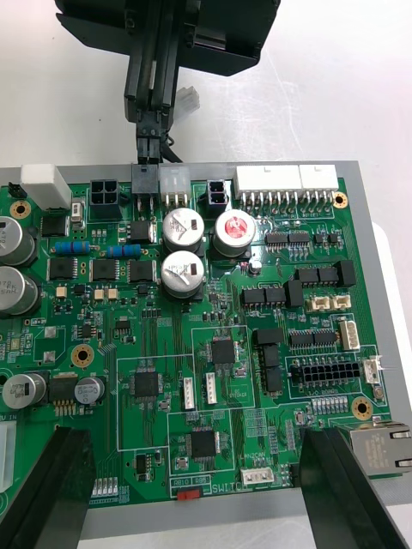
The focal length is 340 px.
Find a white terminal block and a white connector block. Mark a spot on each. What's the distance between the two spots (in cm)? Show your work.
White terminal block: pixel (45, 185), depth ~ 13.7 cm
White connector block: pixel (349, 332), depth ~ 15.0 cm
Difference across the image ~ 14.4 cm
Depth difference = 15.0 - 13.7 = 1.3 cm
Straight-line distance = sqrt(difference across the image**2 + depth difference**2) = sqrt(14.4**2 + 1.3**2) = 14.5 cm
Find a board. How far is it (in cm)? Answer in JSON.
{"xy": [143, 433], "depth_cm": 13.6}
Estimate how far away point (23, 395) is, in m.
0.12
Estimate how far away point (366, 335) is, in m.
0.15
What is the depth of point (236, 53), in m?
0.19
